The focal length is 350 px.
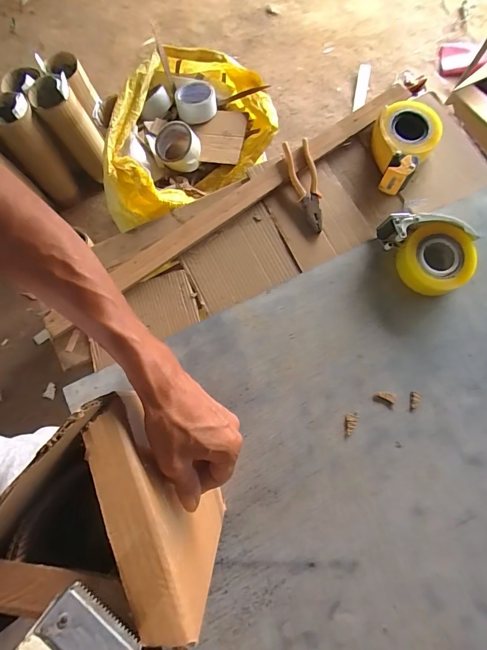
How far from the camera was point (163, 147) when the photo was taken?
0.78m

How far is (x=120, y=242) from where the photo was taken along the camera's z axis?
0.70 metres

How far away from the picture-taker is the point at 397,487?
1.920ft

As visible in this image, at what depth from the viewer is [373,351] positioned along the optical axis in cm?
63.5

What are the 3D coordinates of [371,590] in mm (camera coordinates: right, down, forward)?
(202, 417, 557)

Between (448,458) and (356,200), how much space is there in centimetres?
51.0

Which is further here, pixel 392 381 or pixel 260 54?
pixel 260 54

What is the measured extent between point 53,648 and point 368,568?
497mm

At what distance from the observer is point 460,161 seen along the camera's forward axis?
69.8cm

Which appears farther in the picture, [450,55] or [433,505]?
[450,55]

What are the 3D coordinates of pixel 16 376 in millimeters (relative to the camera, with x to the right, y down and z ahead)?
(-880, 201, 1373)

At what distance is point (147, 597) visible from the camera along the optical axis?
263 millimetres

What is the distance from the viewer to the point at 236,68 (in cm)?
78.0

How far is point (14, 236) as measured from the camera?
28.7 centimetres

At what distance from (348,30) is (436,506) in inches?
73.99

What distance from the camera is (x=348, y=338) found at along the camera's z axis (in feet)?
2.10

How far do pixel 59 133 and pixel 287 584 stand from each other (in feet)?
4.92

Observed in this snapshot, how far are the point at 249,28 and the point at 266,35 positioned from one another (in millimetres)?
86

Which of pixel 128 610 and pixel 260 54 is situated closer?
pixel 128 610

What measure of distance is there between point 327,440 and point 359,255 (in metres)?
0.34

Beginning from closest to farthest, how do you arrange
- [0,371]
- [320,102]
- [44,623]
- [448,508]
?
[44,623], [448,508], [0,371], [320,102]

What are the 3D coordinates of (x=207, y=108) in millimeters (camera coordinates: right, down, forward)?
(-77, -465, 761)

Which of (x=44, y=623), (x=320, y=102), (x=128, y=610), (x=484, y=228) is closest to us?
(x=44, y=623)
